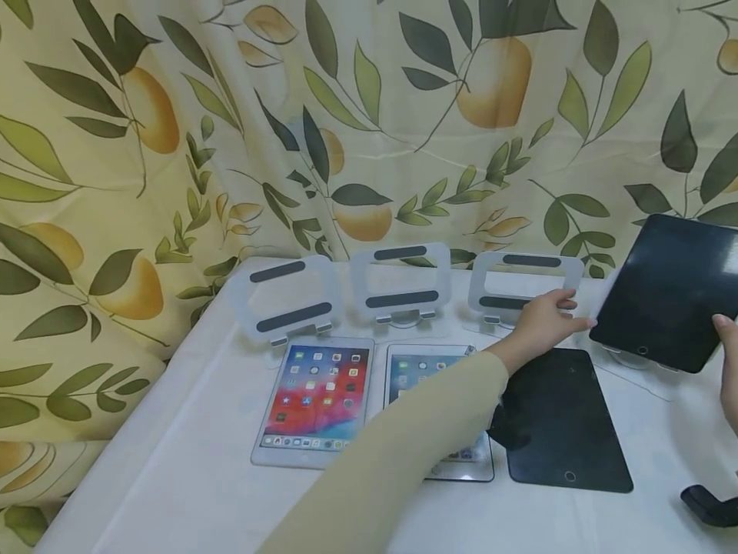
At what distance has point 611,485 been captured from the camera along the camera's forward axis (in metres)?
0.40

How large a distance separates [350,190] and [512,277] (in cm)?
34.3

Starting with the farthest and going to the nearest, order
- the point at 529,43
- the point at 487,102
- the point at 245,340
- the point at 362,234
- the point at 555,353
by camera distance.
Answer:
the point at 362,234 > the point at 245,340 > the point at 555,353 > the point at 487,102 > the point at 529,43

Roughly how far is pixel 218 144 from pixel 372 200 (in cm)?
26.8

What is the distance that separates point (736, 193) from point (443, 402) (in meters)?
0.53

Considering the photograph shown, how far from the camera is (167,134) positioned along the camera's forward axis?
532mm

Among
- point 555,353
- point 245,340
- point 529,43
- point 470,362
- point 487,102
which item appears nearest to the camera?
point 470,362

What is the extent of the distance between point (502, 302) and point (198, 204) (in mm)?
504

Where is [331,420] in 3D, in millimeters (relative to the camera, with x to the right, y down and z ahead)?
(-48, 209, 487)

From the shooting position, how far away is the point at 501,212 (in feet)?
1.86

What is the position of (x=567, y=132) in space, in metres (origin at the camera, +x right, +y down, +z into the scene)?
(0.265, -0.215, 0.478)

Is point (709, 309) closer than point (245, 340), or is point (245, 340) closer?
point (709, 309)

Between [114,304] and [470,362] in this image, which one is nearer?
[470,362]

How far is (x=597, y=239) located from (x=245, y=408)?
0.61 metres

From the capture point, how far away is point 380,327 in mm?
599

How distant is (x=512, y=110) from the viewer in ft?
1.57

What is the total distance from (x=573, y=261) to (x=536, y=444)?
26.7 centimetres

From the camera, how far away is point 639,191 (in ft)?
1.67

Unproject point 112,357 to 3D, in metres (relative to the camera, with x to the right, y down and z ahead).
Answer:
(-0.342, 0.120, 0.515)

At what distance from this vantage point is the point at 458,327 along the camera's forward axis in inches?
23.32

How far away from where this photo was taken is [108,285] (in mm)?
531

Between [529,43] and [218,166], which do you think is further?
[218,166]

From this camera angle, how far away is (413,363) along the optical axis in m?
0.54
